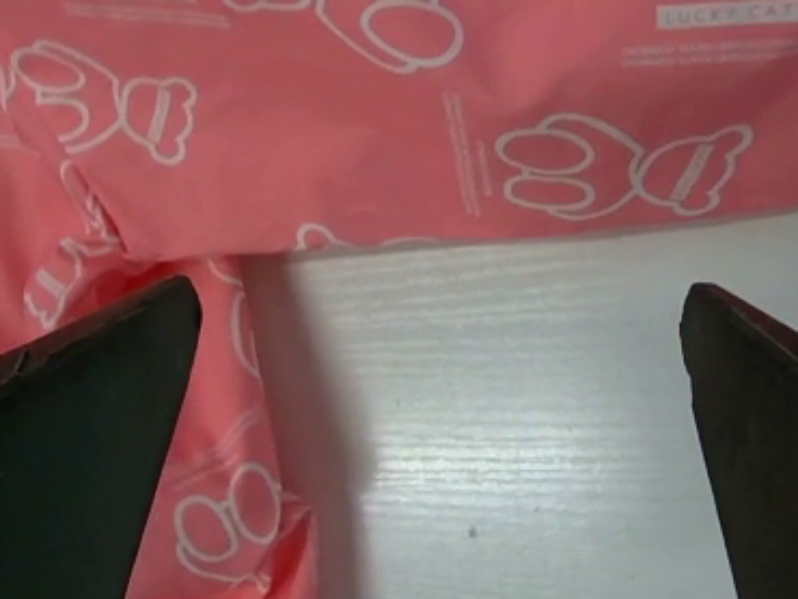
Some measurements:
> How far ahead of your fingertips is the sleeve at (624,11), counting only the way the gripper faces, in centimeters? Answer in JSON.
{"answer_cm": 8.9}
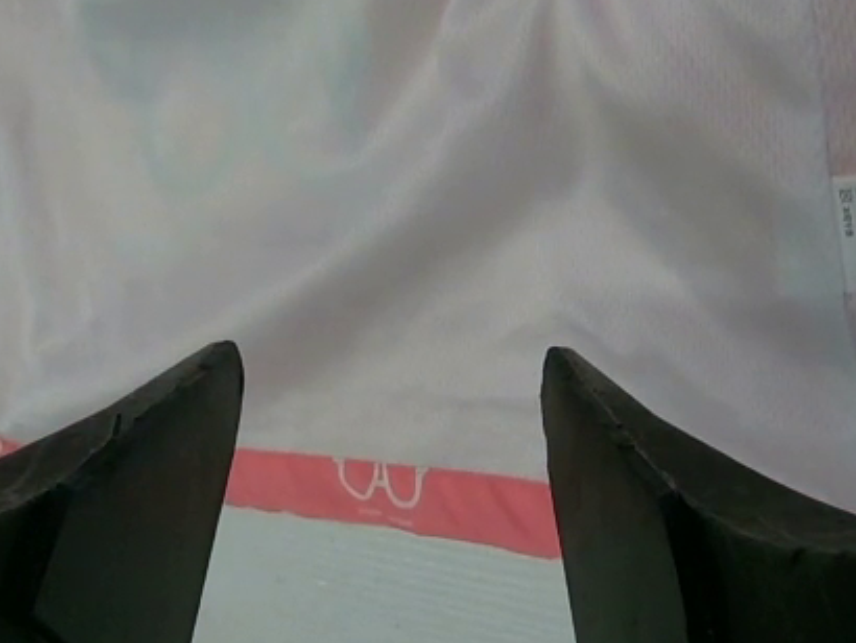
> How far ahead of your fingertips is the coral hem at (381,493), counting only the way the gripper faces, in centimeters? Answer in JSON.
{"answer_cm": 3.9}
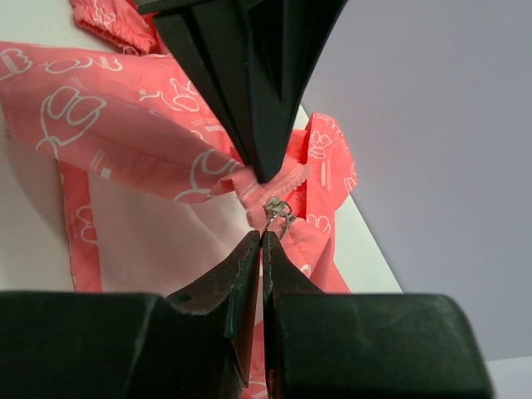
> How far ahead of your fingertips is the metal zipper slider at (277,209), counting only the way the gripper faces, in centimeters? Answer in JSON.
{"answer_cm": 1.7}
